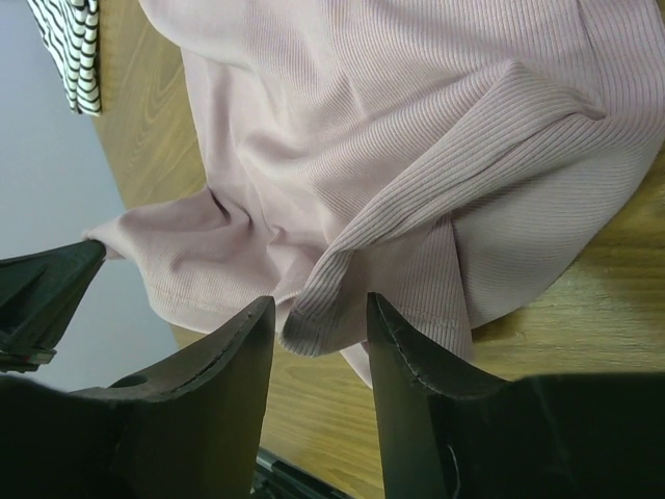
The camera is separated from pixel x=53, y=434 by 3.8 cm.
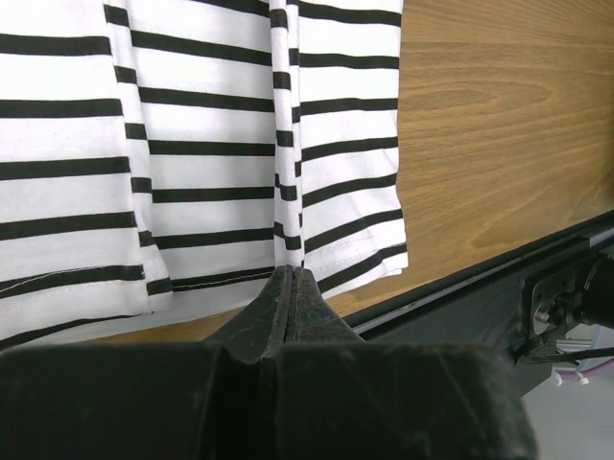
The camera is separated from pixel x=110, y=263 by 13.9 cm.
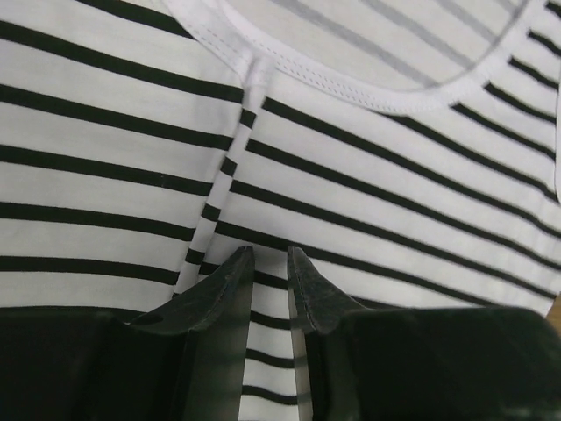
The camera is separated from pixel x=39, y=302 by 13.2 cm.
